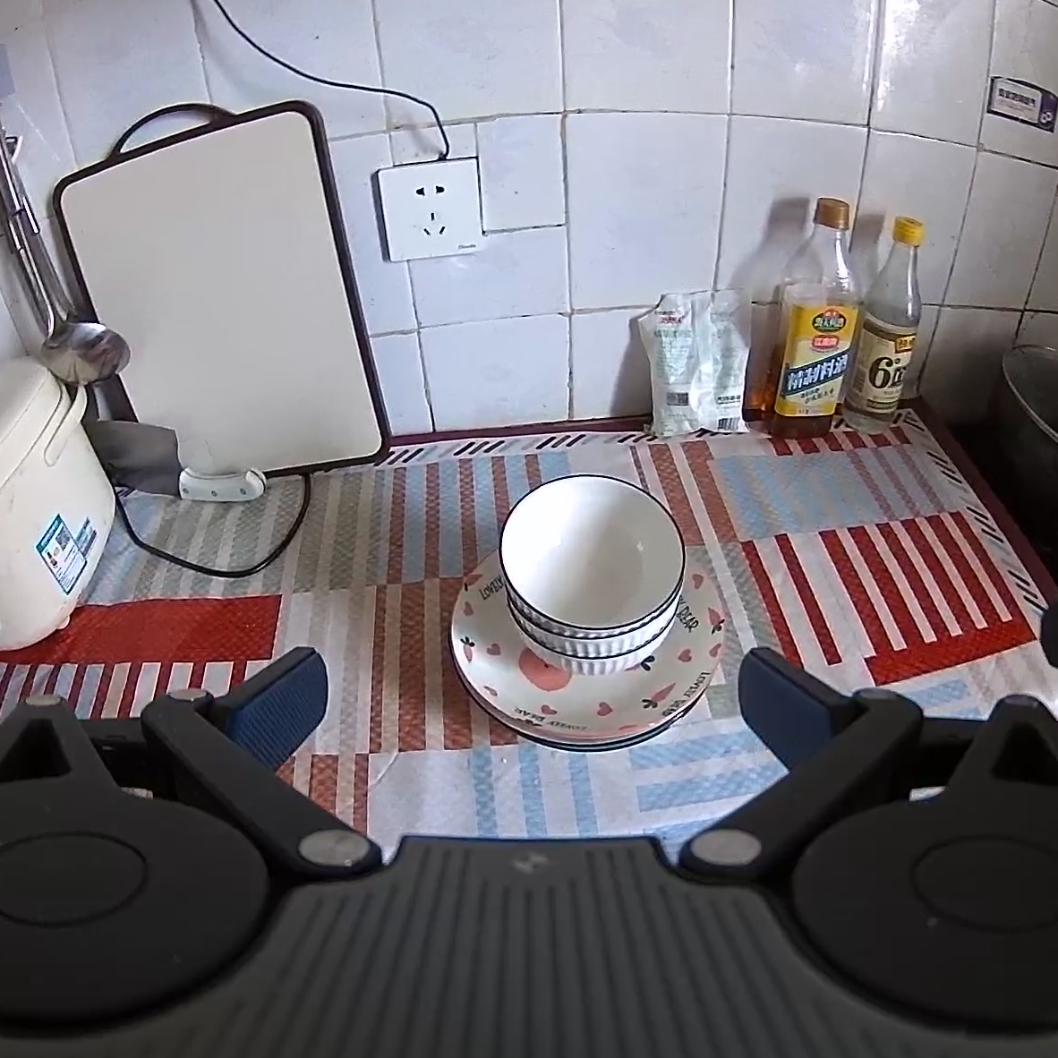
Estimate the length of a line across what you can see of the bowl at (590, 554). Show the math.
Physical span ~ 11.9 cm
Edges: (499, 555), (684, 555)
Apparent span = 684 - 499 = 185 px
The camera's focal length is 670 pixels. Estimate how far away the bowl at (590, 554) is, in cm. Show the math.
Depth = focal length * physical span / apparent span = 670 * 11.9 / 185 = 43.1 cm
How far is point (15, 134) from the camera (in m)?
0.40
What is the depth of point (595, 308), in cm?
63.7
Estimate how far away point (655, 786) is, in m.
0.43
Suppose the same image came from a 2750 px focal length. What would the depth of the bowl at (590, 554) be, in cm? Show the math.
Depth = focal length * physical span / apparent span = 2750 * 11.9 / 185 = 176.9 cm
